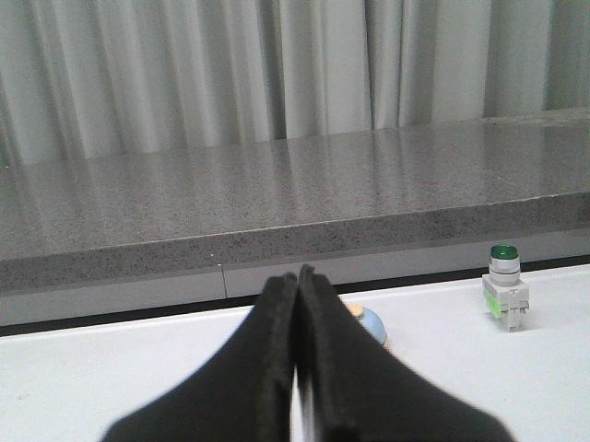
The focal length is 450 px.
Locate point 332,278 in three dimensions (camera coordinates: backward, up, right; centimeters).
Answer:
(-55.5, -9.6, 4.5)

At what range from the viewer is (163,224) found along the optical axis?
569 mm

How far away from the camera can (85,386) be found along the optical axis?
431mm

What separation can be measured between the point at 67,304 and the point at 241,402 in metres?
0.544

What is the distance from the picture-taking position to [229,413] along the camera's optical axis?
6.2 centimetres

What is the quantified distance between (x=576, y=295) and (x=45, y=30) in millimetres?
1136

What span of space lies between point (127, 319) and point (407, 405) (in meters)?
0.544

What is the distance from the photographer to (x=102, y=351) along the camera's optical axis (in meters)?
0.484

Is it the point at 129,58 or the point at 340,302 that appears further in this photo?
the point at 129,58

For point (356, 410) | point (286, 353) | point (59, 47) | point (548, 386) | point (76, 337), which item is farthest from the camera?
point (59, 47)

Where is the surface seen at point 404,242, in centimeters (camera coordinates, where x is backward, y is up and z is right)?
(-53.3, -5.0, 12.8)

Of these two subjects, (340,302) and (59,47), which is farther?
(59,47)

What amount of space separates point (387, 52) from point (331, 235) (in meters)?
0.694

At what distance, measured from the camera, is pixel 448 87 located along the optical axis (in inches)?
45.49

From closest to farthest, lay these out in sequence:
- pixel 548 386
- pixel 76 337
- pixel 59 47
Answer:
pixel 548 386 → pixel 76 337 → pixel 59 47

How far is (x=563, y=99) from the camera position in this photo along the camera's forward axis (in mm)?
1187

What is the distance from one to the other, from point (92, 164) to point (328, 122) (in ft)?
1.854

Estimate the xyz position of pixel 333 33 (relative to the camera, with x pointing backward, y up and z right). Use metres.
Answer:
(-1.049, 0.386, 0.087)

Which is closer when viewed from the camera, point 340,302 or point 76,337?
point 340,302

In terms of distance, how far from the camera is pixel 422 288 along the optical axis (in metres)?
0.546

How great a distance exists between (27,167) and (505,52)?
3.995 ft

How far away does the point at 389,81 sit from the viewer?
3.588ft

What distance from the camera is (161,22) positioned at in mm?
1055
